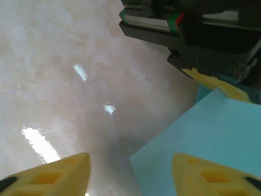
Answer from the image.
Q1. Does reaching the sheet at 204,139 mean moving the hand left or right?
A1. Right!

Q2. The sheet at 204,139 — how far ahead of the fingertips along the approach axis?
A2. Looks like 3.7 cm.

